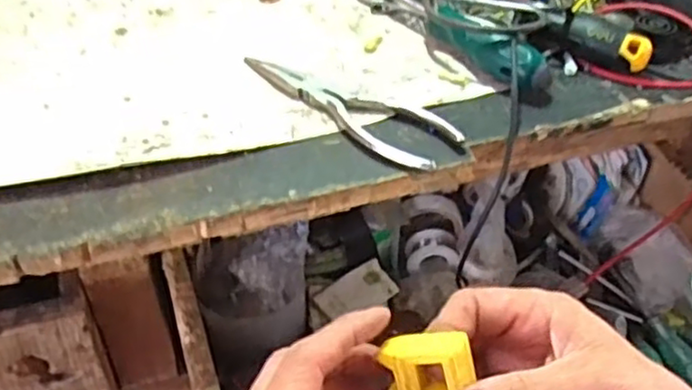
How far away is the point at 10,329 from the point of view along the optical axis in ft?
1.29

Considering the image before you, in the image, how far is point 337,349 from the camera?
0.978 feet

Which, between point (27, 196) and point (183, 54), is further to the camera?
point (183, 54)

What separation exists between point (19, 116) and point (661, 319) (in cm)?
44.7

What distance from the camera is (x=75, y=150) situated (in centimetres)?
38.5

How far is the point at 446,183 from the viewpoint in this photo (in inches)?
15.68

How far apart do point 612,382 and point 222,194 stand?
0.21 metres

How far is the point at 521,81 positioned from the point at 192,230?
0.23 meters

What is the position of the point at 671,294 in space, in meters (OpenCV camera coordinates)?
(0.248, 0.076, 0.520)

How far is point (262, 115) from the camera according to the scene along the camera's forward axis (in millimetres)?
419

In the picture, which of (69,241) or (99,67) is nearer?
(69,241)

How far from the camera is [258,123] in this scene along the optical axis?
41.3 cm

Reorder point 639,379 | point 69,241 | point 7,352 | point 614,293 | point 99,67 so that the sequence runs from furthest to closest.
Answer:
point 614,293, point 99,67, point 7,352, point 69,241, point 639,379

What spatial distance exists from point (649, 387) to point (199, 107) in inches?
11.42

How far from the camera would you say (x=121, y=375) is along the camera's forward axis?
0.50 meters

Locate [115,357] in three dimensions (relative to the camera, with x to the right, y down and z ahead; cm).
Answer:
(-16.1, 11.4, 49.1)

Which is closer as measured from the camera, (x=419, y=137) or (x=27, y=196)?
(x=27, y=196)

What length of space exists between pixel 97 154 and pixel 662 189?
41.6 cm

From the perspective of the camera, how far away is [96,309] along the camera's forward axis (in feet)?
1.49

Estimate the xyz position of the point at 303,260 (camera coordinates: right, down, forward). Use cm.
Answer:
(-3.1, 4.7, 50.6)

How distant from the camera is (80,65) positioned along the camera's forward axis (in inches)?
17.95

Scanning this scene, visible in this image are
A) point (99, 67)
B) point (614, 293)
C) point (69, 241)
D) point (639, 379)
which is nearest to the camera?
point (639, 379)

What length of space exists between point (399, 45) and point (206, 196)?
0.20 metres
